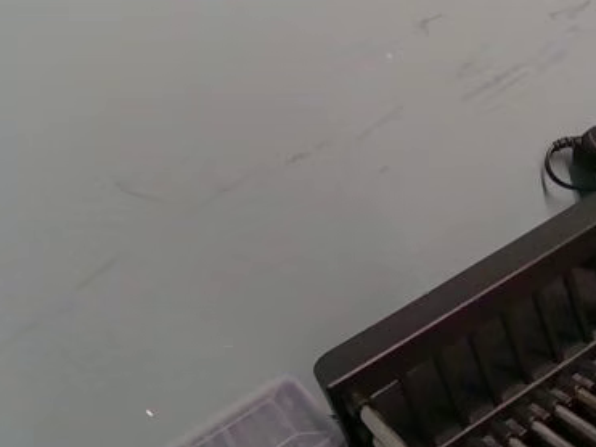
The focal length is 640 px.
Query: Hey, which is nearer the camera, the point at (12, 41) or the point at (489, 37)?
Result: point at (12, 41)
Query: Could you estimate how far the point at (15, 259) is from the camera, in millimeters?
Result: 382
Query: How far does the point at (108, 188) lie from the point of view of this shot, in millimeters?
Result: 384
Query: What's the distance from my viewpoint to the point at (344, 52), in millimeters?
Result: 403
